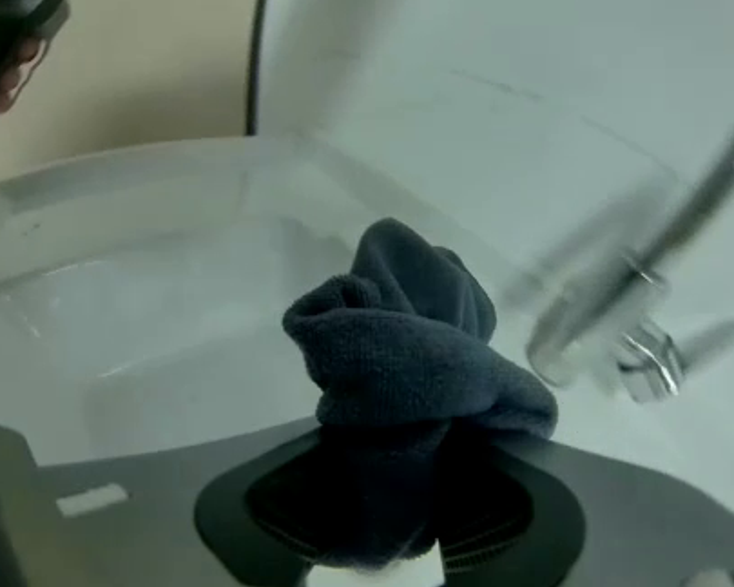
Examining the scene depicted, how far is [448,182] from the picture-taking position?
27.5cm

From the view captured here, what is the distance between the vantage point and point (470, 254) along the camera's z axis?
27.8cm

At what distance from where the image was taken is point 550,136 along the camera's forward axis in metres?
0.183

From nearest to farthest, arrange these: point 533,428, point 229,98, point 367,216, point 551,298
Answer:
point 533,428, point 551,298, point 367,216, point 229,98

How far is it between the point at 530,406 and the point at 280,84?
0.641 metres

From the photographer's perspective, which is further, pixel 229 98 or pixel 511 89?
pixel 229 98

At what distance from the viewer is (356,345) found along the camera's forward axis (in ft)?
0.255

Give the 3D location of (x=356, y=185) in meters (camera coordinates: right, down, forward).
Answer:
(-0.017, -0.154, 0.376)

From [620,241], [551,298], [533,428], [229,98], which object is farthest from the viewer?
[229,98]

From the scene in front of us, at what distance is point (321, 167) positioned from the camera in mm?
404

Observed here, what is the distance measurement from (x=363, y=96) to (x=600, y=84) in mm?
285

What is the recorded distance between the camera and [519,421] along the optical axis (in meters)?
0.074

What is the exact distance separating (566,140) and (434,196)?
0.150 meters

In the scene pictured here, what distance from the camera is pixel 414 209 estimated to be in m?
0.317

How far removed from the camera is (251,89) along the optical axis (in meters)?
0.525

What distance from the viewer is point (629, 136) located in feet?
0.443

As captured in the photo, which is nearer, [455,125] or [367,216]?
[455,125]

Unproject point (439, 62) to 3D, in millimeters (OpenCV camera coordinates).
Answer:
(73, -249, 233)

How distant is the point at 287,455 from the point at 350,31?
48.1 centimetres

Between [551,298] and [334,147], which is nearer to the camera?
[551,298]

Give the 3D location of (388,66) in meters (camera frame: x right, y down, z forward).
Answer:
(0.021, -0.283, 0.280)

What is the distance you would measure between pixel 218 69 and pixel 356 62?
0.416 m

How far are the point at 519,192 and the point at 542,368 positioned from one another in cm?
15.9
